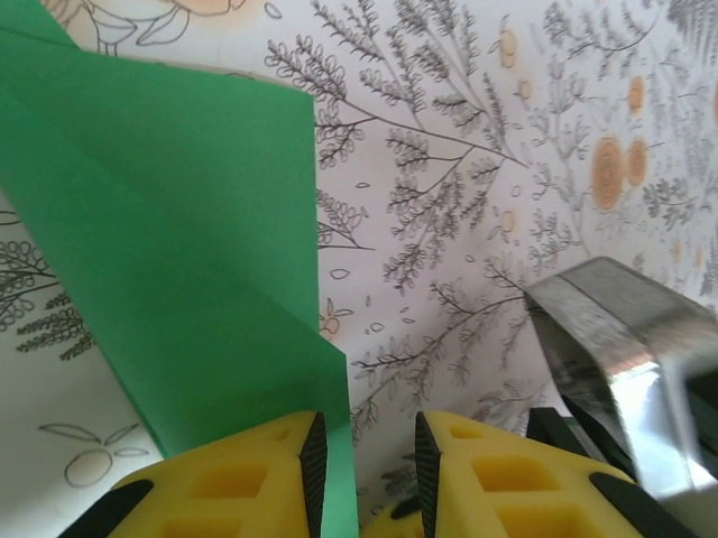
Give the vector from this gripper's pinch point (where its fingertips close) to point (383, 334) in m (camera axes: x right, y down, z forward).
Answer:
(0.005, -0.013, 0.050)

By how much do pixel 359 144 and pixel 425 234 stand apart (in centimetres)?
4.0

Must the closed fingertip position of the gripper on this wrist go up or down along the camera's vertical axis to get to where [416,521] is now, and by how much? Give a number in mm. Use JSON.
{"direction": "down", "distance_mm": 40}

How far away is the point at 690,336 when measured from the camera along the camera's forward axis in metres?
0.076

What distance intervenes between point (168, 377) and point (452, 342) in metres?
0.109

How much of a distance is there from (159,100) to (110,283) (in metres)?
0.035

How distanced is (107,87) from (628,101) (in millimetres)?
265

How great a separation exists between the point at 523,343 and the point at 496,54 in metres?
0.123

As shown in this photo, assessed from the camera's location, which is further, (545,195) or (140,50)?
(545,195)

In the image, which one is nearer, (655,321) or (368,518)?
(655,321)

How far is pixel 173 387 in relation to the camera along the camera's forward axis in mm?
86

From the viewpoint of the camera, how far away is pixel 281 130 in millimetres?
99

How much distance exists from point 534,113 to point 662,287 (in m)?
0.120

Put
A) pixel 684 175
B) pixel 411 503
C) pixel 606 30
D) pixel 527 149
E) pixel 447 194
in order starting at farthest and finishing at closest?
pixel 684 175
pixel 606 30
pixel 527 149
pixel 447 194
pixel 411 503

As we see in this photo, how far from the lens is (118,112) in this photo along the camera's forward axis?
0.250ft

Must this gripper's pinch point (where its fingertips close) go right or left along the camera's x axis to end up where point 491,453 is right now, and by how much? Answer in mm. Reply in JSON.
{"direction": "right", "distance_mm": 19}

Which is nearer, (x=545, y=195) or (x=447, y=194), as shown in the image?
(x=447, y=194)

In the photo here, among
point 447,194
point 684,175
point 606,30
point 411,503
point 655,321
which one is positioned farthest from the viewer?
point 684,175

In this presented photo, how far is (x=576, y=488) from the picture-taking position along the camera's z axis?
0.060m

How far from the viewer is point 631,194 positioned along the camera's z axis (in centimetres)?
25.9

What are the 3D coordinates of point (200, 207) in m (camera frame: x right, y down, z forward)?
(-0.031, -0.012, 0.083)

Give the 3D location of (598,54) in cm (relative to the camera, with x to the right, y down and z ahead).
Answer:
(11.8, -10.8, 21.7)

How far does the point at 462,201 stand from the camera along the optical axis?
0.531ft

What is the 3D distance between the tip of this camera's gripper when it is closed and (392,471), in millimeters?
70

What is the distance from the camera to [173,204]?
8.0 cm

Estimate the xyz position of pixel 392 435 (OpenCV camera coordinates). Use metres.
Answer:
(0.010, 0.057, 0.151)

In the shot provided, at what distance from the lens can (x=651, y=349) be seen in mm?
77
